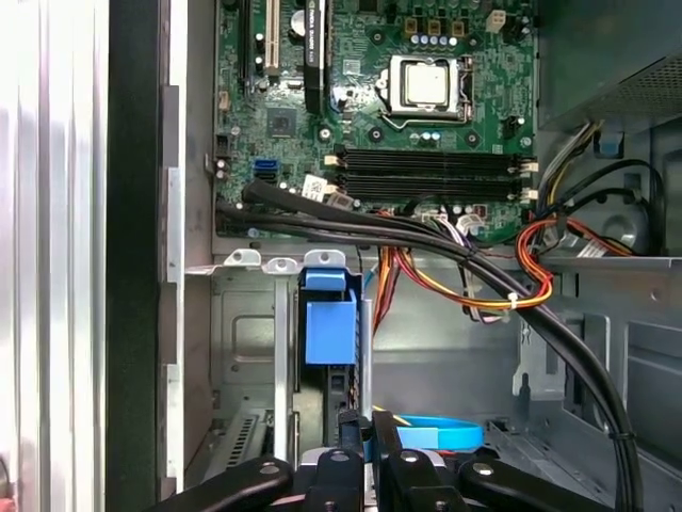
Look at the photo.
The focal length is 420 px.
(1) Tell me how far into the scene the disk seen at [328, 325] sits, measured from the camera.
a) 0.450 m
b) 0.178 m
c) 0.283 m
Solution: b
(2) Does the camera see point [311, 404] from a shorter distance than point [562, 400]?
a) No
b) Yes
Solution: b
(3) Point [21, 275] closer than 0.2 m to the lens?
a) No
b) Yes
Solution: a
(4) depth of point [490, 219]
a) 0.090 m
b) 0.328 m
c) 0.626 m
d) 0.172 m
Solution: b
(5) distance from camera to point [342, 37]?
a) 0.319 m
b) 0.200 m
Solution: a
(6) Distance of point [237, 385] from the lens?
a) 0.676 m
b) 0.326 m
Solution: b
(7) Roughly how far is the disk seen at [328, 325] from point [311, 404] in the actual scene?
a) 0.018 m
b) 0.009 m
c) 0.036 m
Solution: c
